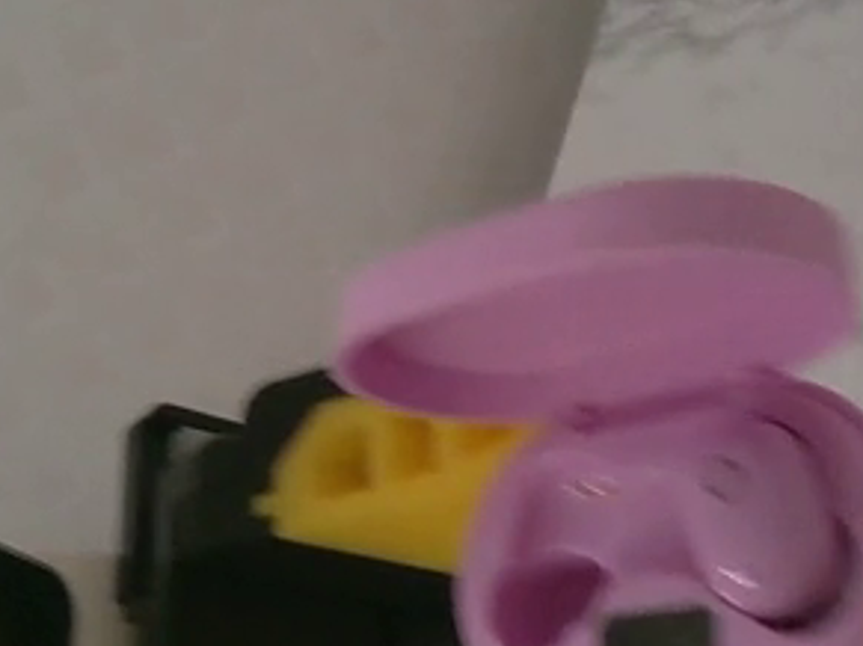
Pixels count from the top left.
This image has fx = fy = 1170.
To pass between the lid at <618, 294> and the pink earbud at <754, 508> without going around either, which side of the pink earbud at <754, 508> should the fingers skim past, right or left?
left
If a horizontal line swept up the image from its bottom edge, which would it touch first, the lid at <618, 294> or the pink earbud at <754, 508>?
the pink earbud
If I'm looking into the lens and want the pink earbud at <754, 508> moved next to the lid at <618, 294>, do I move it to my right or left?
right
